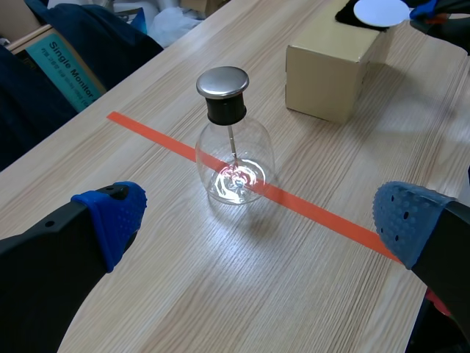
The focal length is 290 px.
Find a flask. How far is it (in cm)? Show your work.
Location: (233, 147)
Edges: (198, 141), (265, 129)
Size in pixels = √((265 - 198)² + (141 - 129)²) = 68 px
Physical size ≈ 7.7 cm
Distance = focal length × physical size / size in pixels = 290 × 7.7 / 68 = 32.8 cm
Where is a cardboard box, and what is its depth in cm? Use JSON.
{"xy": [328, 58], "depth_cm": 35.6}
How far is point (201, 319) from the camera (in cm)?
29.1
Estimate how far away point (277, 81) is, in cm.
50.4
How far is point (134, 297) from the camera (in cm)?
31.4
